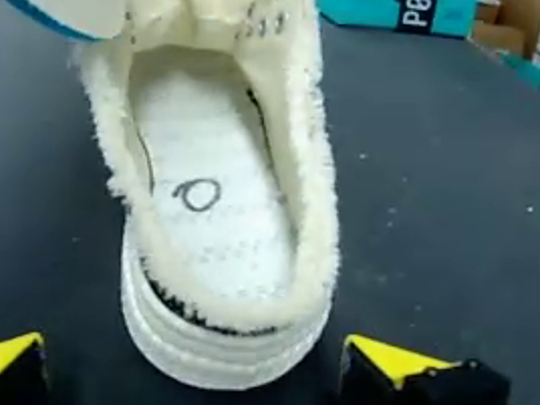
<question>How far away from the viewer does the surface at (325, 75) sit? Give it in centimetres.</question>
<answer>About 35.0 centimeters</answer>
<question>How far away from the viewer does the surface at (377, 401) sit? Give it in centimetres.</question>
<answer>About 8.5 centimeters</answer>
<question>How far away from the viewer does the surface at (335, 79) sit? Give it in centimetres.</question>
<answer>About 34.6 centimeters</answer>
